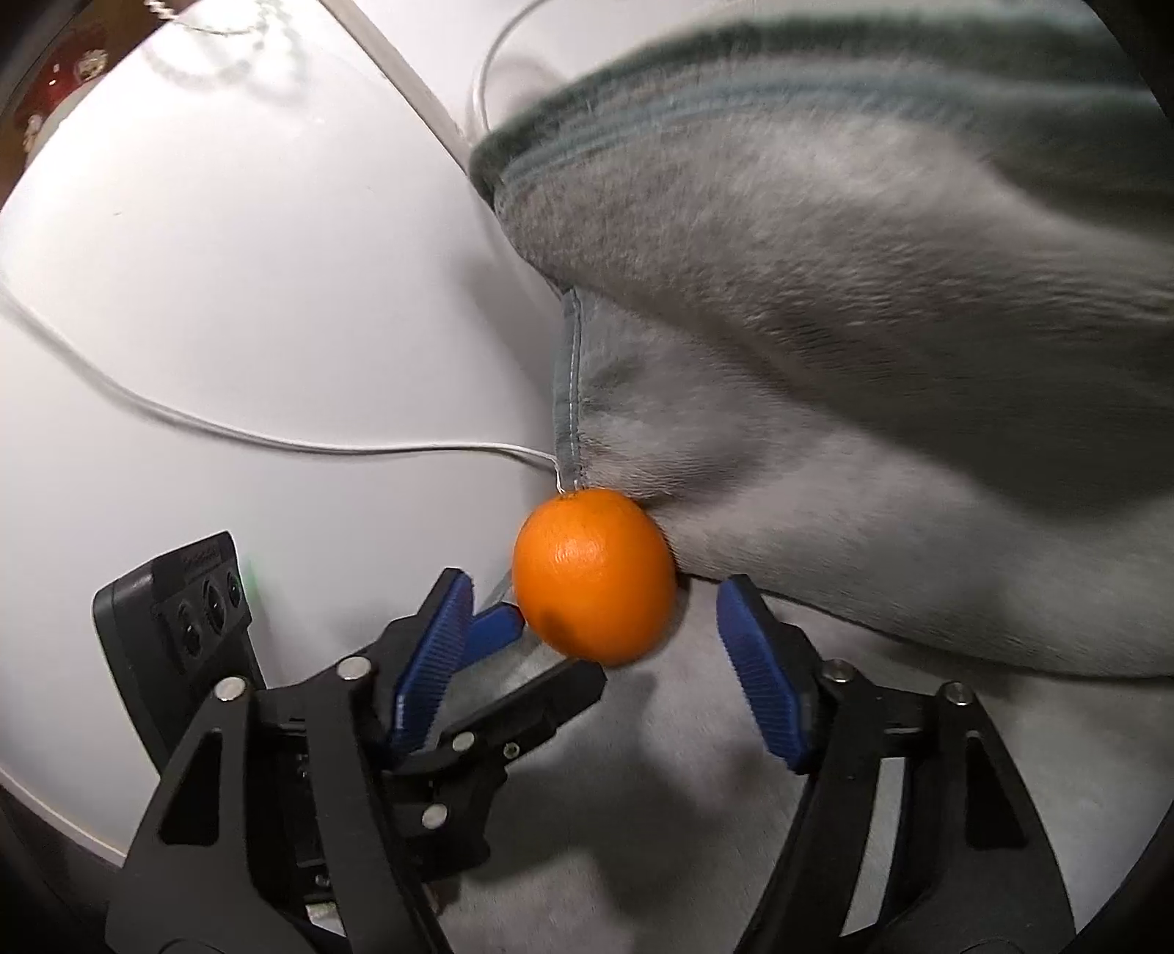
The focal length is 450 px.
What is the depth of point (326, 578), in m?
0.183
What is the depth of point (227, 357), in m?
0.135
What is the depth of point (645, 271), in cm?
12.8
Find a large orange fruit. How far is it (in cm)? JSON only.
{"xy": [593, 561], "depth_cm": 14.4}
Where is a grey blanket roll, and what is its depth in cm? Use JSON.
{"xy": [862, 269], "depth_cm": 7.5}
